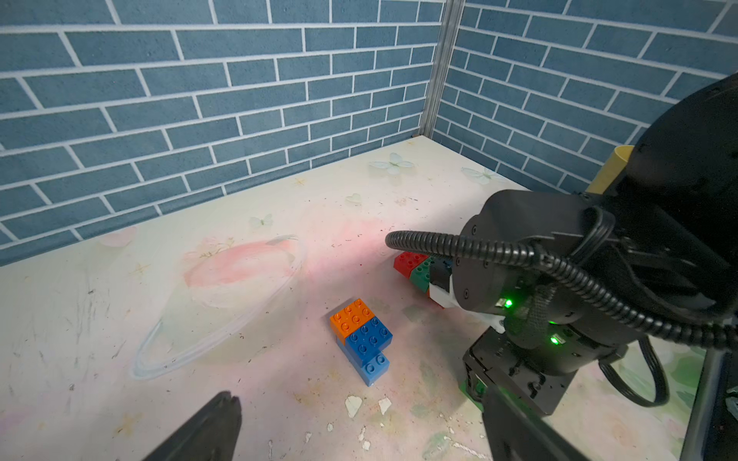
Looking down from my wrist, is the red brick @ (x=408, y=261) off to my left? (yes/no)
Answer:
no
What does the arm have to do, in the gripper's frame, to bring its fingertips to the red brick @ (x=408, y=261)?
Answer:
right by 7.0 cm, down by 10.4 cm and forward by 27.0 cm
